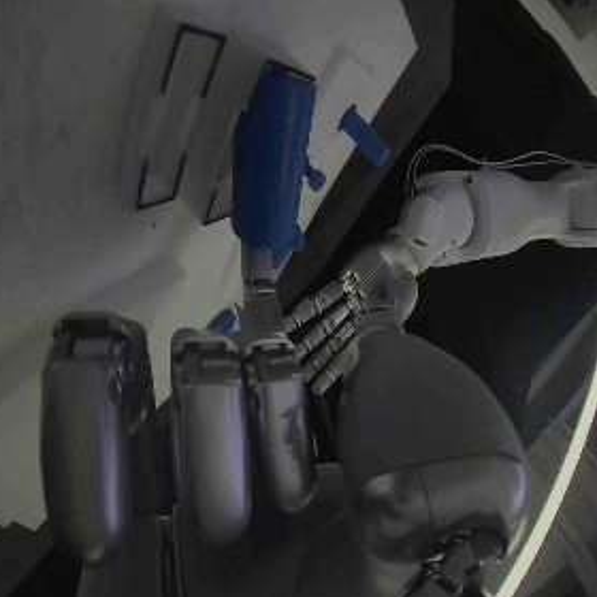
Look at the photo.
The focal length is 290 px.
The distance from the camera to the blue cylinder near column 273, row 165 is 0.112 meters.
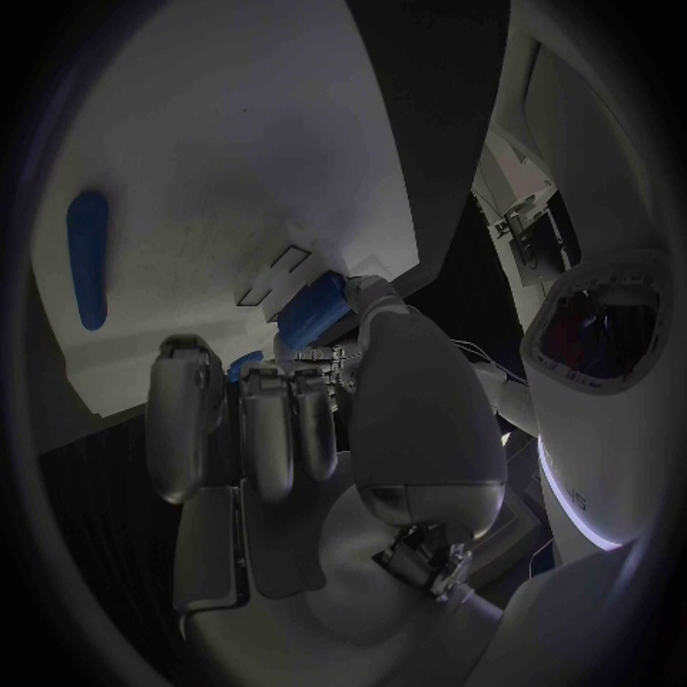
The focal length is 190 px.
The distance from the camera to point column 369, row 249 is 0.174 meters.
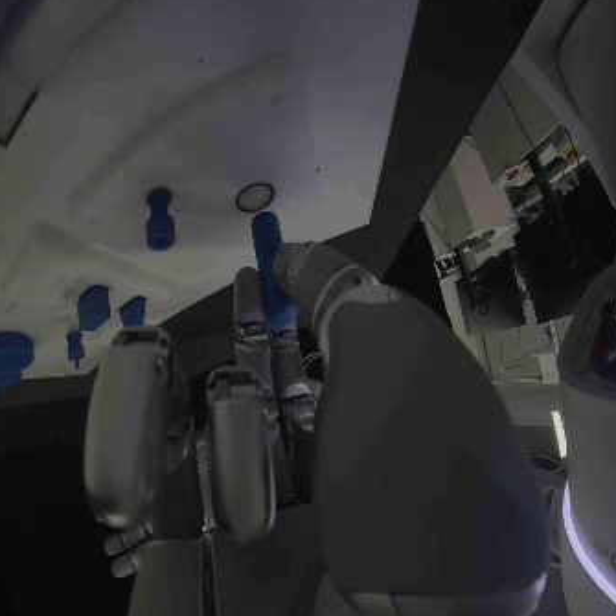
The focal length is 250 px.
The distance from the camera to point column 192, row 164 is 0.099 meters.
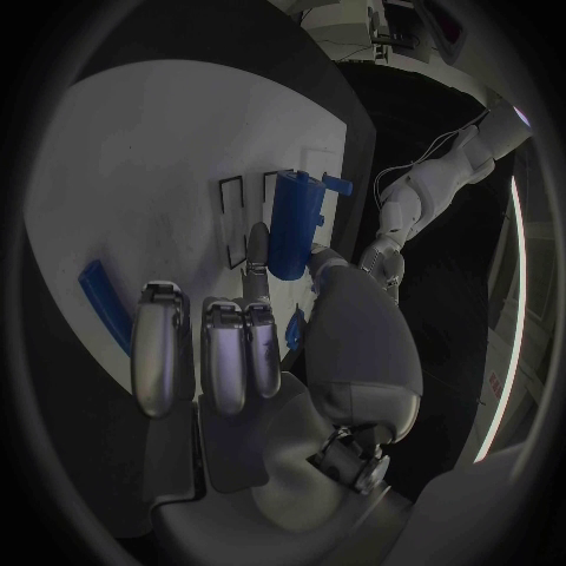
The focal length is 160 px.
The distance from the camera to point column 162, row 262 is 0.088 meters.
